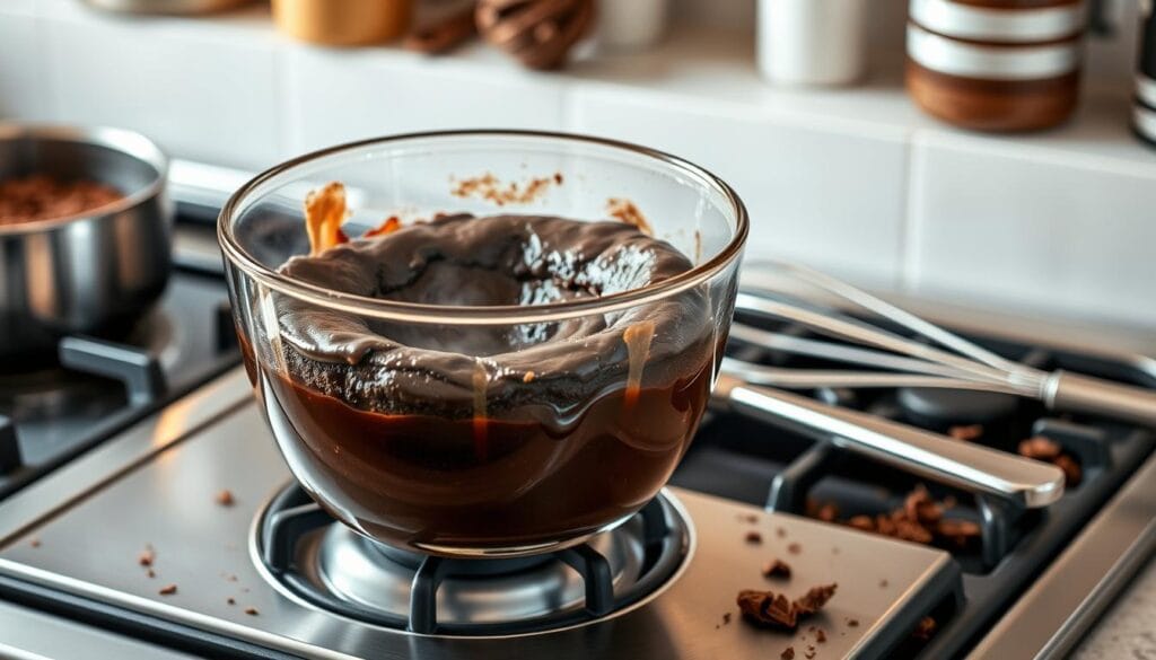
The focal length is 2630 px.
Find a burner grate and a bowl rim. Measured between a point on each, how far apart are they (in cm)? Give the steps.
Burner grate: at (431, 574), depth ≈ 113.4 cm
Bowl rim: at (481, 310), depth ≈ 104.4 cm
Offset across the image ≈ 11.6 cm
Depth offset = 113.4 - 104.4 = 9.0 cm
Distance = √(offset across the image² + depth offset²) = √(11.6² + 9.0²) = 14.7 cm
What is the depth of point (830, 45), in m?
1.589
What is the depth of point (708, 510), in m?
1.257
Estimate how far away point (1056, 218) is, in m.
1.503
